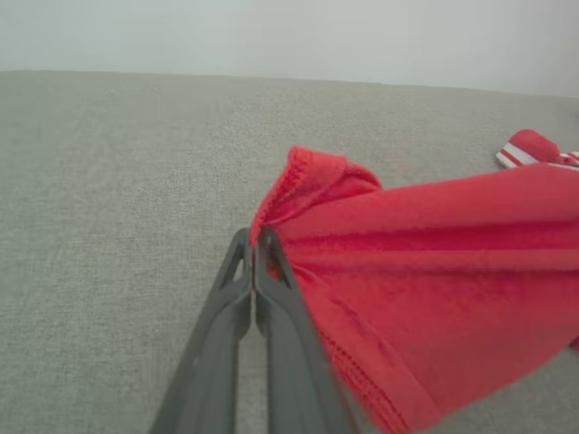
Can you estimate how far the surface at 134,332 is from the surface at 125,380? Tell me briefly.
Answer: approx 0.020 m
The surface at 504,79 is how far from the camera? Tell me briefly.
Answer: Around 0.652 m.
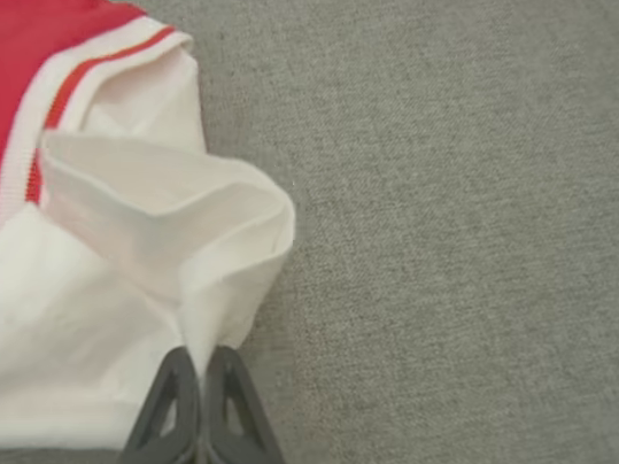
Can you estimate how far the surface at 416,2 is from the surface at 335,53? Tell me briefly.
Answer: approx 0.035 m
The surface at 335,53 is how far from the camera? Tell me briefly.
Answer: Around 0.182 m.
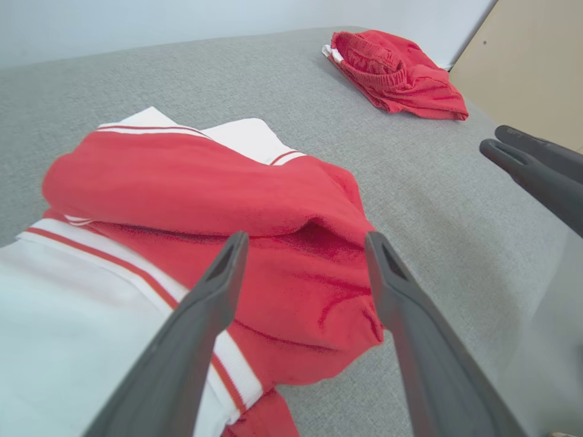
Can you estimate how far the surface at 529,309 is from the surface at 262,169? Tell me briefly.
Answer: approx 0.281 m
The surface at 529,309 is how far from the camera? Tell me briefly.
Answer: Around 0.268 m.
